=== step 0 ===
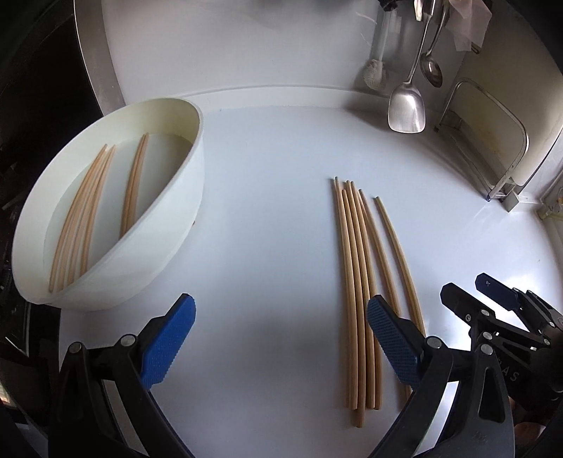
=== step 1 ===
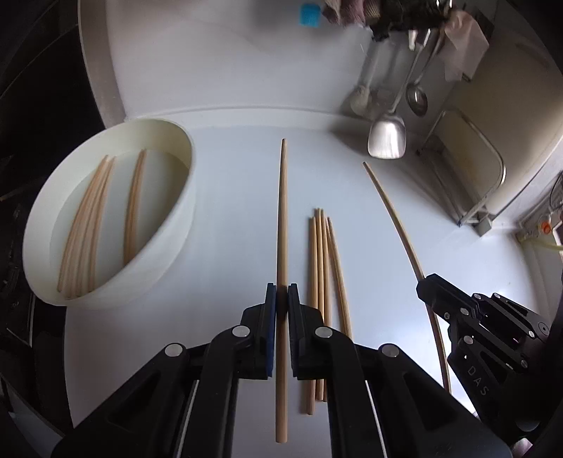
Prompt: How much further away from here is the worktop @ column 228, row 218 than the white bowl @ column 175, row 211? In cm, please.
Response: 10.0

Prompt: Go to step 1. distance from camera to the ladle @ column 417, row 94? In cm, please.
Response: 27.5

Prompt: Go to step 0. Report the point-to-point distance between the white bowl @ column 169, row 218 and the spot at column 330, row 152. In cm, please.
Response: 22.8

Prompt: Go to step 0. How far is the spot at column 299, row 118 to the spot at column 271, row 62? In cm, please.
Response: 11.7

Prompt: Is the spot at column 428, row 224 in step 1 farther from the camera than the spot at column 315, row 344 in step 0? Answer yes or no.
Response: Yes

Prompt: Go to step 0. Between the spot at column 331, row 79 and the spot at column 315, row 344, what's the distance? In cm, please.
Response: 41.6

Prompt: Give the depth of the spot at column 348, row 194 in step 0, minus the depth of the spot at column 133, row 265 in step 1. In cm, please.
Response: 9.1

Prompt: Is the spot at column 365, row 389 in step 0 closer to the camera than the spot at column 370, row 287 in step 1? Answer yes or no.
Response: Yes

